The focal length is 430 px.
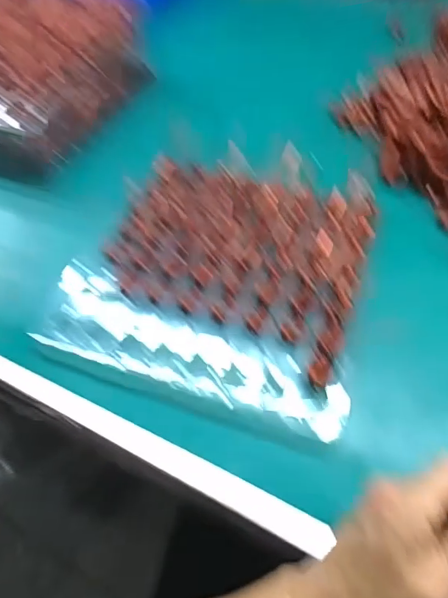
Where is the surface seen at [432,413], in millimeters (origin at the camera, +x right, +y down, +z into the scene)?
(175, 96, 361)

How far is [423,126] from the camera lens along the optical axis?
49.2 centimetres

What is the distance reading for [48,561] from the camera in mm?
947

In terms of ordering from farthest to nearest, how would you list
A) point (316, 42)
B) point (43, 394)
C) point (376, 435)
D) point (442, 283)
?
point (316, 42), point (442, 283), point (43, 394), point (376, 435)

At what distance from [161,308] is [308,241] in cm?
16.7

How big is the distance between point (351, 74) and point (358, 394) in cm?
48.8

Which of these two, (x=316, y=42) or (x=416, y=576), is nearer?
(x=416, y=576)

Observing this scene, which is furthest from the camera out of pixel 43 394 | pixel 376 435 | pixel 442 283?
pixel 442 283

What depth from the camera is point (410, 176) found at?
0.50m

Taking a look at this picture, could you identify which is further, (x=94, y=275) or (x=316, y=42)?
(x=316, y=42)

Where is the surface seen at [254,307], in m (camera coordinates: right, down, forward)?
(0.029, 0.008, 0.408)

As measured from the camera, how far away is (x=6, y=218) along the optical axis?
20.70 inches

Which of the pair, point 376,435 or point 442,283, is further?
point 442,283

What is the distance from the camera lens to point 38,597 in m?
0.92

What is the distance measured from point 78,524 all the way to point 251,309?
0.84m

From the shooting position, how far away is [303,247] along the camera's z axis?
446 millimetres

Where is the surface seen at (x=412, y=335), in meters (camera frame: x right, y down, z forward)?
(0.175, 0.033, 0.400)

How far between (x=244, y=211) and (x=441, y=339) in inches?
9.27

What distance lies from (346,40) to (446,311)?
0.53 m

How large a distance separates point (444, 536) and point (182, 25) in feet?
2.72

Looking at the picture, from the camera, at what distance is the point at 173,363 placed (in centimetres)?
38.3

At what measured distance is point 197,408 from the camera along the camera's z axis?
0.36m

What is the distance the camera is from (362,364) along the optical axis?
38.1 centimetres
